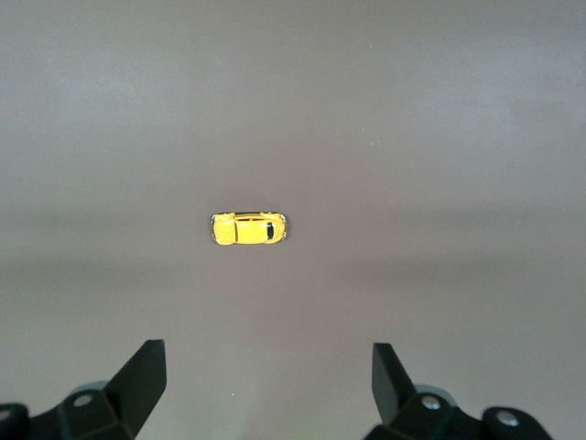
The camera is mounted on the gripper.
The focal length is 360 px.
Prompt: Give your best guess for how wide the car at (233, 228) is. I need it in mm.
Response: 44mm

